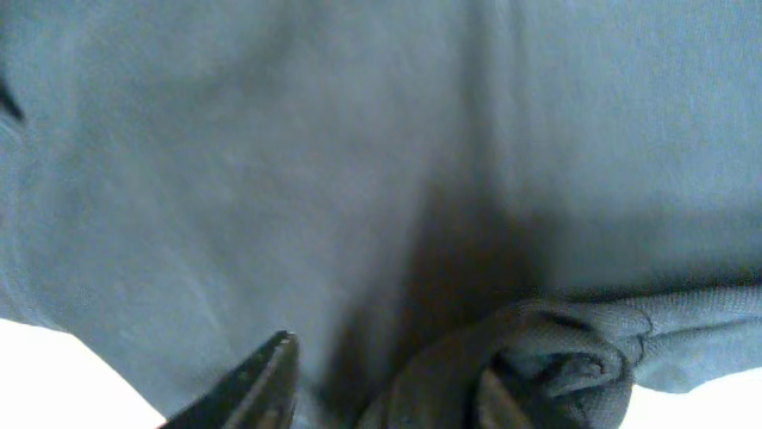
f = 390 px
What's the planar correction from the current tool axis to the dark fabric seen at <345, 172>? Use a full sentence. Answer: The sideways and vertical offset from the gripper's axis to the dark fabric seen at <345, 172> is 1 centimeter to the left and 2 centimeters up.
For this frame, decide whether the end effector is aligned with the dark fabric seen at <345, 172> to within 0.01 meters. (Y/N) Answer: N.
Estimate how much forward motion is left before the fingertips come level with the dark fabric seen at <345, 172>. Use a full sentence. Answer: Along the tool axis, the dark fabric seen at <345, 172> sits beyond the tool tip by 7 centimeters.
